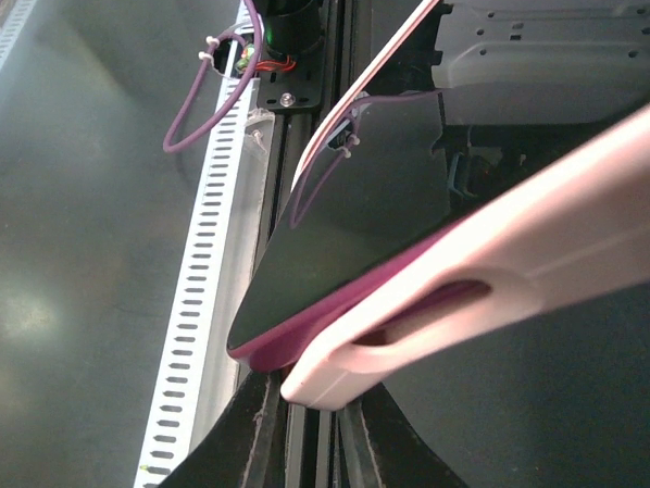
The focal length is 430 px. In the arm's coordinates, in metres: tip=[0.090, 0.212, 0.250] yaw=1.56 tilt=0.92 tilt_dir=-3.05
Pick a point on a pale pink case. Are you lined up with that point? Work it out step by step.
Pale pink case: pixel (564, 240)
Going straight down, the gripper lands at: (310, 376)
Gap right in the picture ~ 0.035 m
Gap up in the picture ~ 0.006 m
Picture right, in the arm's axes = (cos(yaw), sin(yaw)) = (cos(1.56), sin(1.56)) = (0.011, 1.000)
Picture up, in the arm's axes = (-sin(yaw), cos(yaw)) = (-1.000, 0.011)
Move = gap right * picture right + gap up * picture up = 0.035 * (0.011, 1.000) + 0.006 * (-1.000, 0.011) = (-0.006, 0.035) m
Target = tip + move = (0.090, 0.212) + (-0.006, 0.035) = (0.084, 0.247) m
Length of the move = sqrt((-0.006)**2 + 0.035**2) = 0.036 m
Lined up (within 0.02 m)? 0.036 >= 0.02, so no
